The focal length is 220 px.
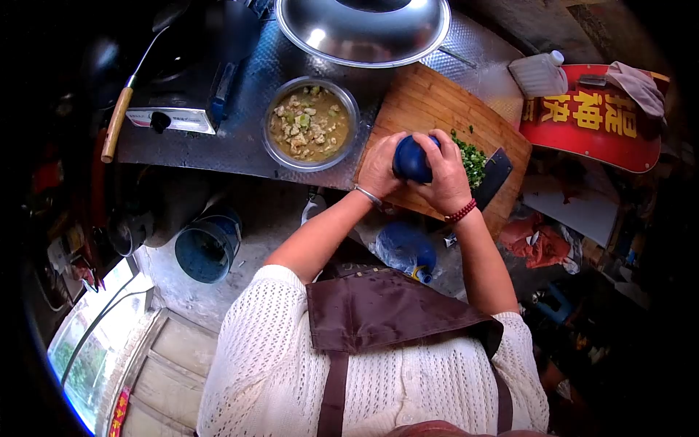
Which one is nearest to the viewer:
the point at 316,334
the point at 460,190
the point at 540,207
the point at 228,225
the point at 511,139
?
the point at 316,334

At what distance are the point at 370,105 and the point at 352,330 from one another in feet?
1.37

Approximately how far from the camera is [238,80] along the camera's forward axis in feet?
1.14

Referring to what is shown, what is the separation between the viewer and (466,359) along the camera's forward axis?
0.19 meters

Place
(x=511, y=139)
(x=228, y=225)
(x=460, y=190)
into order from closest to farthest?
(x=460, y=190), (x=511, y=139), (x=228, y=225)

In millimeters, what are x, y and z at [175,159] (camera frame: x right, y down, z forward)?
(-435, -146, 369)

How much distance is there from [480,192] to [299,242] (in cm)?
45.1

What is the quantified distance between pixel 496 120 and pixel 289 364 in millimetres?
655

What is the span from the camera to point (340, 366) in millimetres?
158

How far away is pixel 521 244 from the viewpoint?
1.27 meters

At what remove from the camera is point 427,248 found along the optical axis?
103.9 cm

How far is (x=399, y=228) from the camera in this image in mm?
1112

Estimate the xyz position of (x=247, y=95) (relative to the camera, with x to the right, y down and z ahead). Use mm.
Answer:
(-241, -266, 368)

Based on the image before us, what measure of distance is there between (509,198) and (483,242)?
332 mm

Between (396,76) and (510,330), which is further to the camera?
(396,76)

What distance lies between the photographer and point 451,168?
0.33 metres

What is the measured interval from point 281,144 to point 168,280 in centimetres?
162.2

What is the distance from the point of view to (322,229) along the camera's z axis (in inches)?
13.61

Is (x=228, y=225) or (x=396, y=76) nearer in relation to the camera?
(x=396, y=76)

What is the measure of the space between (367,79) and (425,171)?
240mm

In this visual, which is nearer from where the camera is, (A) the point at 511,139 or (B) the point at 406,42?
(B) the point at 406,42

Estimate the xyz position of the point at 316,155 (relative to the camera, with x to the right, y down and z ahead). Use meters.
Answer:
(-0.089, -0.129, 0.418)

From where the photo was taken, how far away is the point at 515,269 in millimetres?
1697
